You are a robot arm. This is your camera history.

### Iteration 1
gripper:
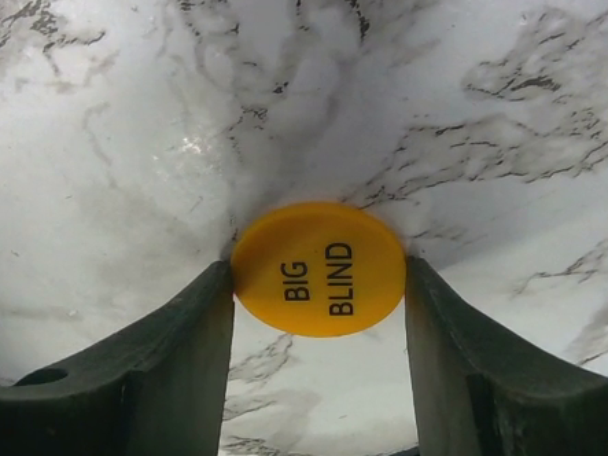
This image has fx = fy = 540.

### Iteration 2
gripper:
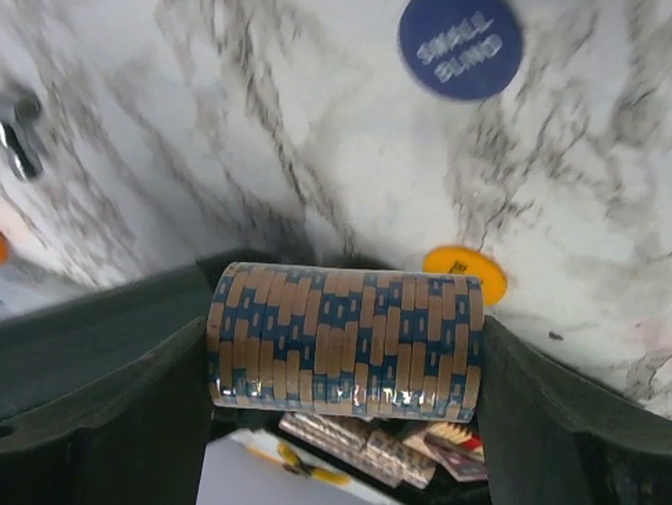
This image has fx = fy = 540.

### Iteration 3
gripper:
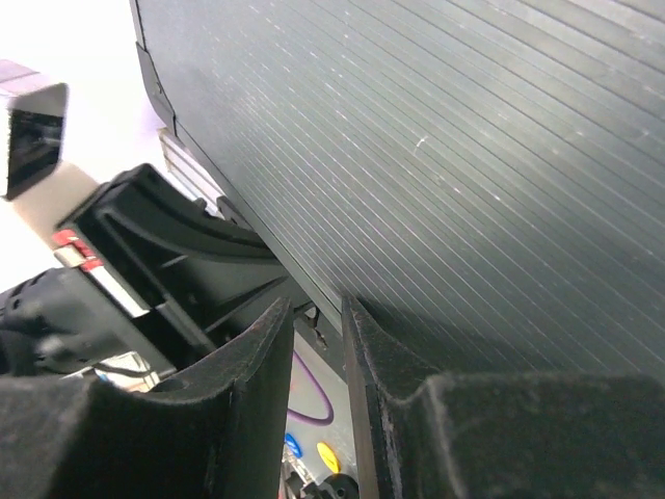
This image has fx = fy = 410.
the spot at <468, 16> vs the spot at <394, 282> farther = spot at <394, 282>
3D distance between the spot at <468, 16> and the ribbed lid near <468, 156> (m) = 0.025
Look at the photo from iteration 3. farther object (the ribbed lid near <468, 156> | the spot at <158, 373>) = spot at <158, 373>
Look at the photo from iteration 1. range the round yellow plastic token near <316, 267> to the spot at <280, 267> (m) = 0.010
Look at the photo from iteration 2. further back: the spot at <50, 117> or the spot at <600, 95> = spot at <50, 117>
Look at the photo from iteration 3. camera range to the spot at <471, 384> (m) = 0.033
